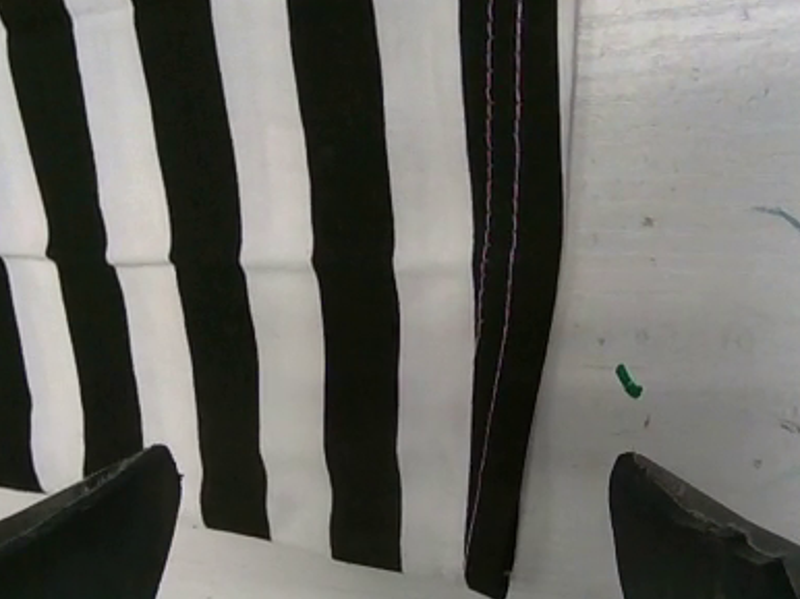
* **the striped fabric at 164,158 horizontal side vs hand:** Left.
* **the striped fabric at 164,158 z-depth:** 195 millimeters.
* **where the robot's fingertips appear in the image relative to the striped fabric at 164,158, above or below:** Below.
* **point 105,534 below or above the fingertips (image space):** Below.
